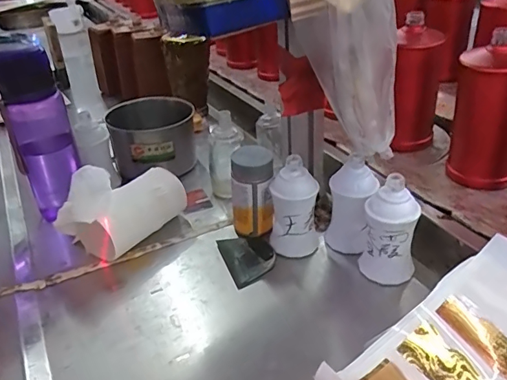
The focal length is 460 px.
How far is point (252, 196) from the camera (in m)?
0.552
